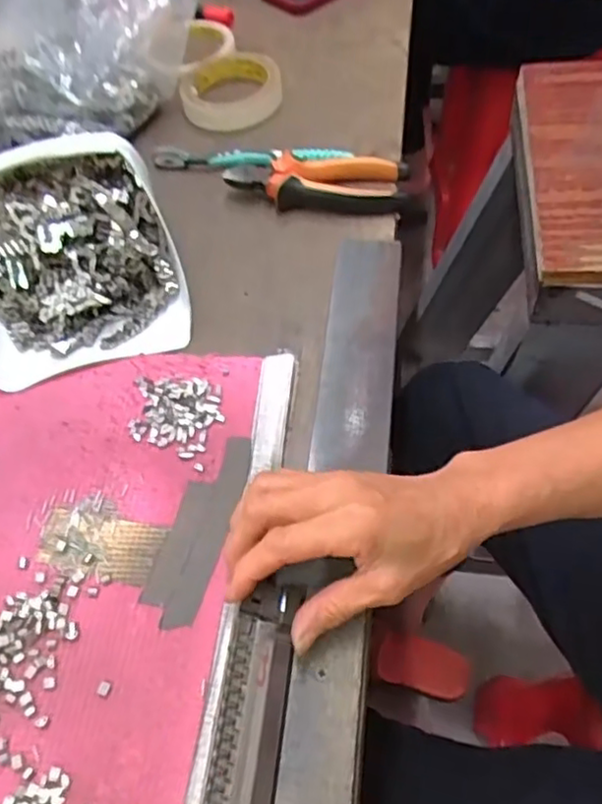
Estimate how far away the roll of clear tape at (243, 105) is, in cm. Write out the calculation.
Opposite edges: (178, 91), (282, 91)
Physical span across the view ≈ 10.3 cm
Span in pixels = 282 - 178 = 104 px
Focal length ≈ 660 px
Depth = focal length · physical span / span in pixels = 660 · 10.3 / 104 = 65.4 cm
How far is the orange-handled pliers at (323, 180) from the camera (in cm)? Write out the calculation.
Opposite edges: (229, 184), (417, 194)
Physical span across the view ≈ 15.8 cm
Span in pixels = √((417 - 229)² + (194 - 184)²) = 188 px
Depth = focal length · physical span / span in pixels = 660 · 15.8 / 188 = 55.5 cm
